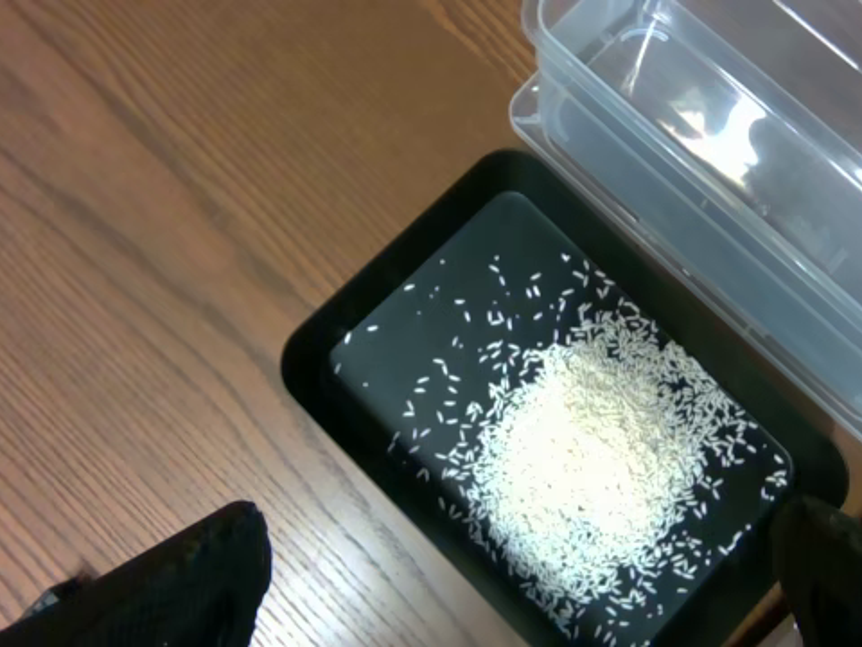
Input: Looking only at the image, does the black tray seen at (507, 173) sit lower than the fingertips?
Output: No.
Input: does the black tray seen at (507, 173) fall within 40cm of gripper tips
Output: Yes.
